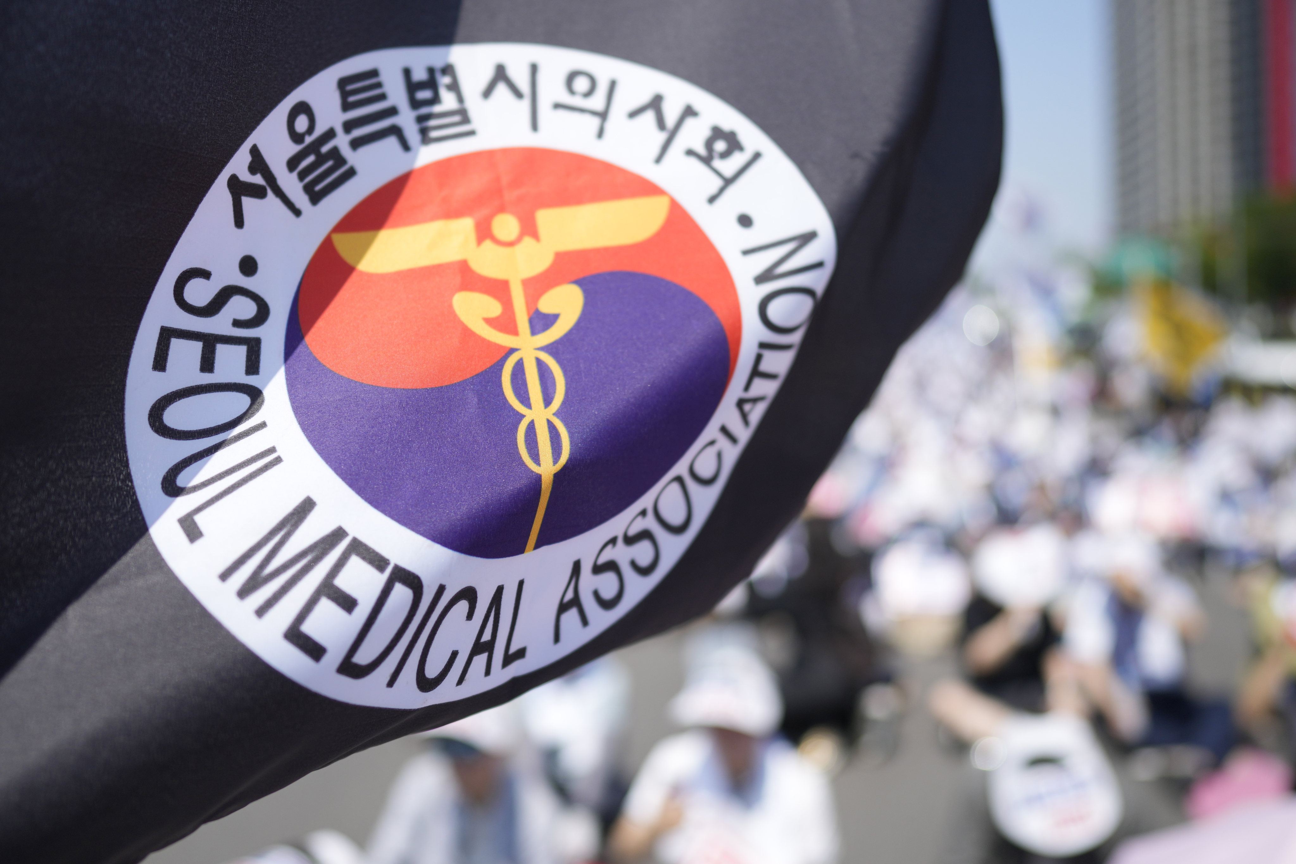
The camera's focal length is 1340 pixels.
object width the white hat located at 730,694 = 0.9 feet.
the white hat located at 730,694 depth value = 10.7 feet.
